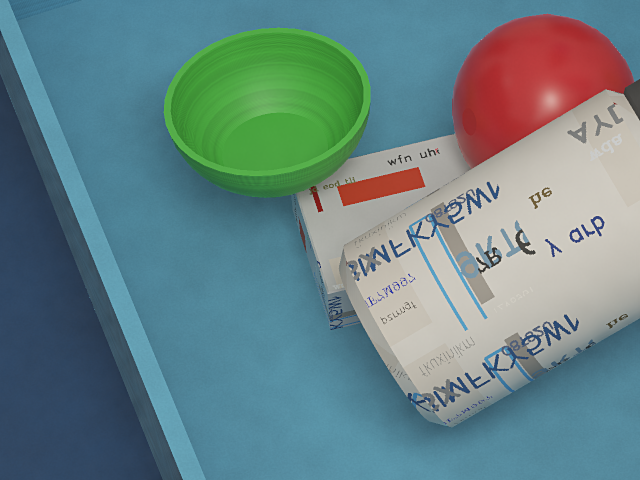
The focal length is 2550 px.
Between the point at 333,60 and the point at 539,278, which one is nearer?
the point at 539,278

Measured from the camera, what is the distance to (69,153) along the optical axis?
1070 millimetres

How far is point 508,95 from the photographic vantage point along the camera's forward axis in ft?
3.474

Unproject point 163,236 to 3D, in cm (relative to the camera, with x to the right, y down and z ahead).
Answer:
(-6.9, -0.2, 113.2)

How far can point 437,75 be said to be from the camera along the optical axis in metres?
1.177

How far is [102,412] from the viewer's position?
1.084m

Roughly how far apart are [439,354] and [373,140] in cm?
18.6

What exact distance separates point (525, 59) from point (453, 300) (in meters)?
0.124

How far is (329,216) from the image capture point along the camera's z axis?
43.20 inches

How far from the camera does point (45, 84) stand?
1.186 m

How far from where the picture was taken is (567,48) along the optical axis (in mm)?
1062

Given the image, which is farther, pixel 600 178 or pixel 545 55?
pixel 545 55

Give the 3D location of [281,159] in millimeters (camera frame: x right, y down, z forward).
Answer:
(-17, -35, 1112)

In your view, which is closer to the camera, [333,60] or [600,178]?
[600,178]

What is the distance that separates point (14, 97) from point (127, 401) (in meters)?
0.162

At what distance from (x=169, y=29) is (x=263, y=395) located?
0.210 meters

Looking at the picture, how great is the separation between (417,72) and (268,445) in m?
0.209

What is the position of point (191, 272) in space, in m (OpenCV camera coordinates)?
(-0.056, 0.014, 1.119)

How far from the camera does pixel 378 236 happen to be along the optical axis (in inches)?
40.11

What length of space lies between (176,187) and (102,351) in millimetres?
90

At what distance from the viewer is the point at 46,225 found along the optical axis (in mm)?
1142
